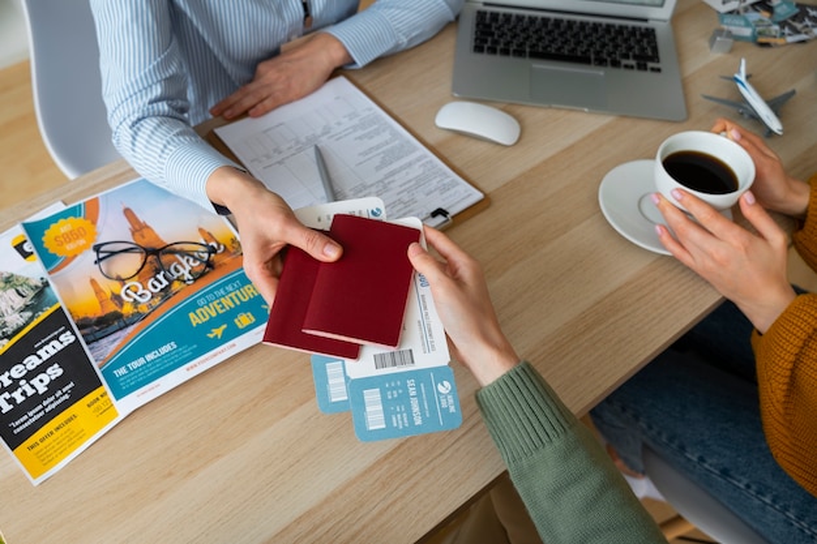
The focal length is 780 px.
- Width of the white coffee cup at pixel (704,167) greater than 8 inches? True or false?
= False
- For a two-finger grasp, how wide is the brochure with temple photo at pixel (149,286)? I need it in inches. Just the number.
= 8.5
- Any idea how wide the white saucer is? I need it in inches. Just the number.
= 5.2
- distance from camera to the white model airplane? I need it in inches. Just the number.
= 35.9
- Estimate the physical length of the printed form document from the picture. I need it in inches. Just the number.
= 12.3
- Estimate how far from the lens the laptop keyboard is. I need it in inches. Just the number.
= 39.4
- How far into the scene is the printed form document, counting from the camera? I need it in inches. Just the number.
= 34.5
